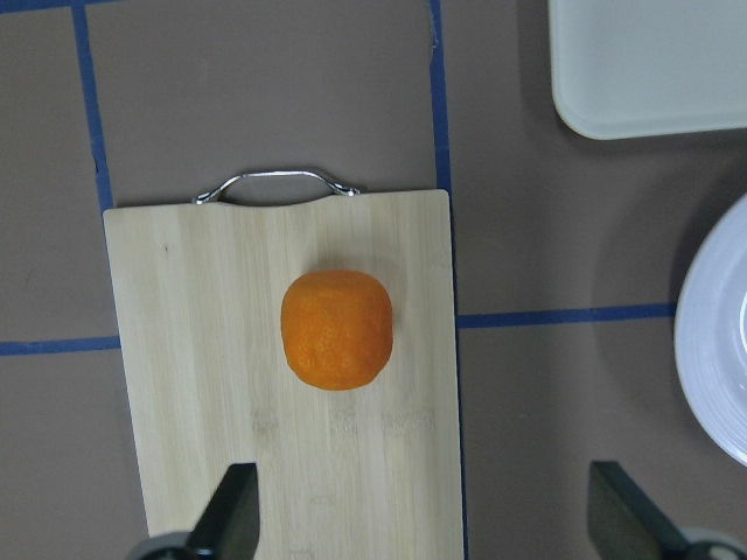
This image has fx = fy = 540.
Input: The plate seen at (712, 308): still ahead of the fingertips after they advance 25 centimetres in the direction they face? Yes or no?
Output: No.
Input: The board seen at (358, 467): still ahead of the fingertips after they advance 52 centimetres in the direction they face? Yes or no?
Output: No.
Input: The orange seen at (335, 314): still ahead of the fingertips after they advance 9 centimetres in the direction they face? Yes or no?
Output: Yes.
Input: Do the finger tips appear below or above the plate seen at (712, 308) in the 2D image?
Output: The finger tips appear below the plate seen at (712, 308) in the 2D image.
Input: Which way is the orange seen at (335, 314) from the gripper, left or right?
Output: Left!
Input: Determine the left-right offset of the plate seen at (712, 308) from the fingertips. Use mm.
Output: Close to 203 millimetres to the right.
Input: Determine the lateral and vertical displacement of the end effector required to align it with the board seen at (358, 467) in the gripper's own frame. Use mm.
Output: Go 27 millimetres to the left and 105 millimetres down.
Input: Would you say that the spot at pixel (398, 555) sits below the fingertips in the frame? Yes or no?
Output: Yes.
